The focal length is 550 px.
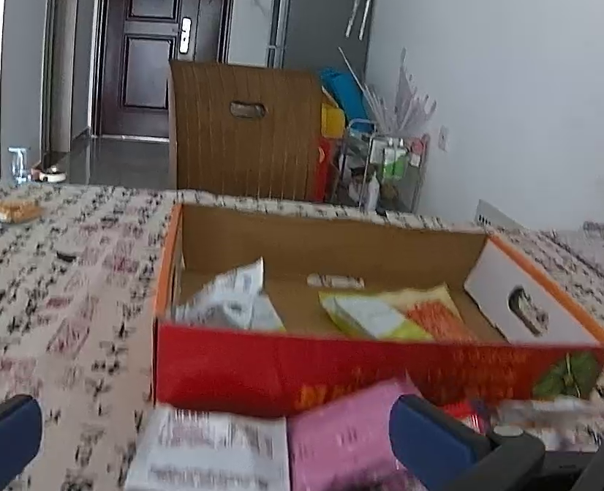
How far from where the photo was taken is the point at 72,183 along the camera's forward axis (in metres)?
3.172

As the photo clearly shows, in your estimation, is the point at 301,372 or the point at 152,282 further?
the point at 152,282

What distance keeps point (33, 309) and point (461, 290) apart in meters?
0.422

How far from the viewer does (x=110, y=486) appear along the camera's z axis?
0.252 meters

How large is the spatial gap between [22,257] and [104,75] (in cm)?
444.3

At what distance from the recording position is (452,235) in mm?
546

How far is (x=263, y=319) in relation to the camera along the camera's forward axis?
0.405m

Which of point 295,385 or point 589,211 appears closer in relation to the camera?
point 295,385

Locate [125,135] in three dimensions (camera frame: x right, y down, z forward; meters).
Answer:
(-1.541, -0.985, 4.602)

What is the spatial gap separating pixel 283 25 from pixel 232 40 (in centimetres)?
172.6

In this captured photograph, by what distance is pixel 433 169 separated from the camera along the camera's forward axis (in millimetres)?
2161

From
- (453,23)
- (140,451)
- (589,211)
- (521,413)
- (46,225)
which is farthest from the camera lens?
(453,23)

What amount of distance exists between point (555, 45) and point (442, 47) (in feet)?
2.592

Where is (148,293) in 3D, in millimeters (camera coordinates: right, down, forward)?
(-132, 42, 460)

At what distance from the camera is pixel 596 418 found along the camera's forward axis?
381 millimetres

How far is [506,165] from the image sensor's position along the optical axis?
63.56 inches

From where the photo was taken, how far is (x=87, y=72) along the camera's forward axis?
165.25 inches

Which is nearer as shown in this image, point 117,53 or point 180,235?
point 180,235

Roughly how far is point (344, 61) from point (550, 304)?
113.17 inches

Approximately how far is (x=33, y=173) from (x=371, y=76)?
1.974 meters

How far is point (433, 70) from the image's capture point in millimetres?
2188

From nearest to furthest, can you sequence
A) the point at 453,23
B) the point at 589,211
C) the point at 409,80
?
the point at 589,211
the point at 453,23
the point at 409,80

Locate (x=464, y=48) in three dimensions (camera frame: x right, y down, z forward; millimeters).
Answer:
(628, -731, 1903)
